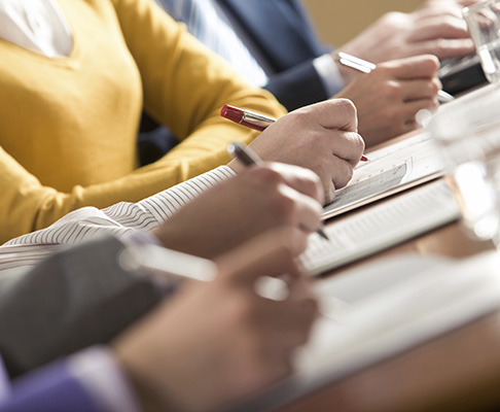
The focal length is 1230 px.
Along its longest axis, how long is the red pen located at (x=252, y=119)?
0.144 m
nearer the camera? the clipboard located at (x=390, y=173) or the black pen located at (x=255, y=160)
The black pen
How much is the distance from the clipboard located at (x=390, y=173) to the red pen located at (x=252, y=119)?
0.157 m
